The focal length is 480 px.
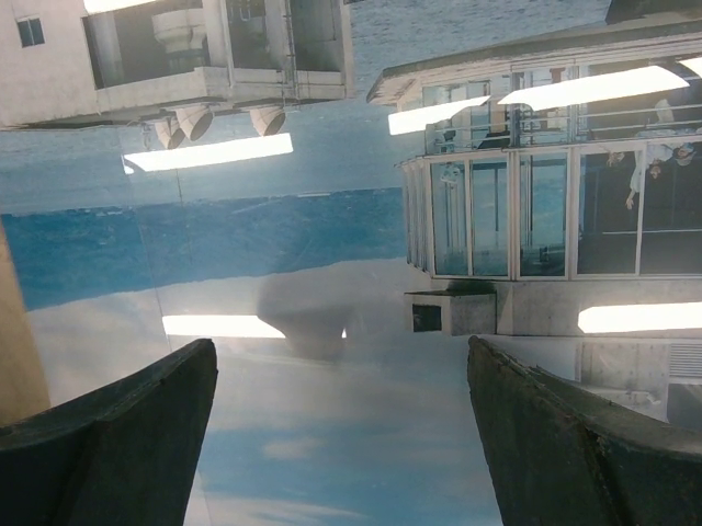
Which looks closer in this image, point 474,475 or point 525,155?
point 525,155

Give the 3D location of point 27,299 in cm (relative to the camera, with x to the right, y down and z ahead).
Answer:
(-13.7, 1.6, 19.9)

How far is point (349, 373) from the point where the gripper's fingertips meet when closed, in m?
0.021

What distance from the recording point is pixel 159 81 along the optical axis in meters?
0.162

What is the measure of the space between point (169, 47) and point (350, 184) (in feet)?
0.252

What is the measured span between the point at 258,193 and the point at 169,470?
90 mm

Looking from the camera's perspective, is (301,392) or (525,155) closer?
(525,155)

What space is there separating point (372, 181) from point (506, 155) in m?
0.040

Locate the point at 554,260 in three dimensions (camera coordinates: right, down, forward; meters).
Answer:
(0.060, -0.001, 0.140)

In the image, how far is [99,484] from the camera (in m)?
0.076

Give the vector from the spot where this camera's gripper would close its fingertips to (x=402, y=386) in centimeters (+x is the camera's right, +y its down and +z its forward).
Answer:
(2.0, 1.4, 1.4)

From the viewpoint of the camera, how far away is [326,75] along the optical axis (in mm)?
146

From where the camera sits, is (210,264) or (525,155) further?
(210,264)

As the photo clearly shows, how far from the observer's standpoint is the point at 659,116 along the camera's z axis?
12.6cm

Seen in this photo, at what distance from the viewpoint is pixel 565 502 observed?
82 millimetres

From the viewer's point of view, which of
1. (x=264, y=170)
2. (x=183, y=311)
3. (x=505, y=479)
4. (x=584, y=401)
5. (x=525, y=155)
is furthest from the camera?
(x=183, y=311)

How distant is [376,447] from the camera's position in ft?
0.556

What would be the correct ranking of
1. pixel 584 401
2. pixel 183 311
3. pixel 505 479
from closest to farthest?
1. pixel 584 401
2. pixel 505 479
3. pixel 183 311

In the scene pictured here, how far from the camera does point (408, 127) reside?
143mm

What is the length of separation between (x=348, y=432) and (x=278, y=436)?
0.028 metres

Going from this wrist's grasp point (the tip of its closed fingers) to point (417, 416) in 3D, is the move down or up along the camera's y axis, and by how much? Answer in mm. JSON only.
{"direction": "down", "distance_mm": 25}

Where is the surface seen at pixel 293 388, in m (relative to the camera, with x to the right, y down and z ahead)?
(-0.021, 0.046, 0.174)

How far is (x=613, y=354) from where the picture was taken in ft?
0.465

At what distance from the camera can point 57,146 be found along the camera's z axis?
178 mm

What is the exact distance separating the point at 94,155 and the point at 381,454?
15.2cm

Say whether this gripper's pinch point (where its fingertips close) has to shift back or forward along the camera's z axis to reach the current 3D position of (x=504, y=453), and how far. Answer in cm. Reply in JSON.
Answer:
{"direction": "back", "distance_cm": 3.5}

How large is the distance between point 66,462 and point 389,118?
0.118 meters
